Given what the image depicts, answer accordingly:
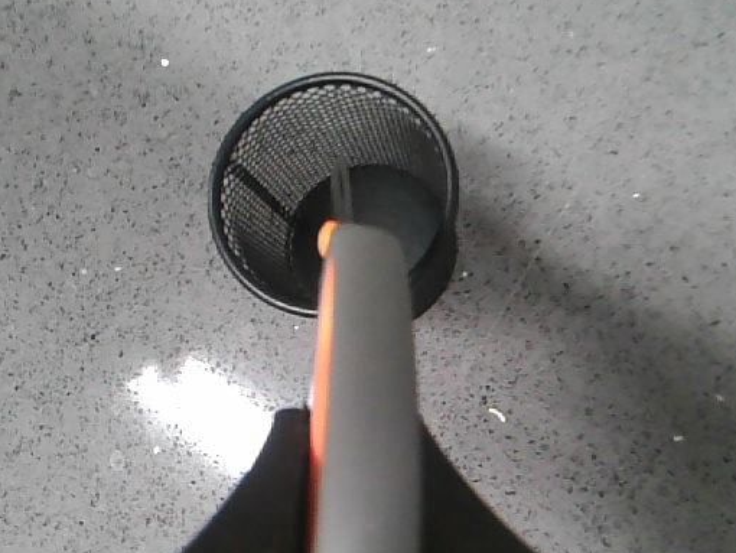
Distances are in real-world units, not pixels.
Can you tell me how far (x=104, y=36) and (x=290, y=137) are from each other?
0.546ft

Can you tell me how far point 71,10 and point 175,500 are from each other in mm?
270

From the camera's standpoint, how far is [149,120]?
0.371 m

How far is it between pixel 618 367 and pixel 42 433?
0.905 feet

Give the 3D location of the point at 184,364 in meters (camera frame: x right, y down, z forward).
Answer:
(-0.090, 0.043, 0.345)

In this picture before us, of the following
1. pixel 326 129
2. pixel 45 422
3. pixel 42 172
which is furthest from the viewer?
pixel 42 172

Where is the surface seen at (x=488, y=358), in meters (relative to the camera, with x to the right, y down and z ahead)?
(0.055, 0.037, 0.325)

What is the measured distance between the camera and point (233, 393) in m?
0.339

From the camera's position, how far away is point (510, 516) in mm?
312

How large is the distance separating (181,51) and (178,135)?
4.7 cm

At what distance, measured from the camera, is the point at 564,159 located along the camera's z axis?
0.335 meters

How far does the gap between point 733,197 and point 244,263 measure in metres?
0.220

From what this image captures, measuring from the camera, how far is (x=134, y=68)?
1.239ft

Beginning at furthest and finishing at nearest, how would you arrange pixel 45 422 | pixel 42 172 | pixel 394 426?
pixel 42 172 → pixel 45 422 → pixel 394 426

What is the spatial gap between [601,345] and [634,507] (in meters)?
0.068

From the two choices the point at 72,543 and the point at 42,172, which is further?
the point at 42,172

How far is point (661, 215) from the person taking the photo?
1.065ft

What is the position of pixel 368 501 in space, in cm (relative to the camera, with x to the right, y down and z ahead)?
(0.0, 2.2, 6.9)

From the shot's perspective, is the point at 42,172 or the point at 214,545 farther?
the point at 42,172

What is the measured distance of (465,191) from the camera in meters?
0.340

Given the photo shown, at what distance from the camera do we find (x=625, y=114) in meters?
0.335

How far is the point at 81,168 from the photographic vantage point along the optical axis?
372 millimetres

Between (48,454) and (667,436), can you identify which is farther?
(48,454)
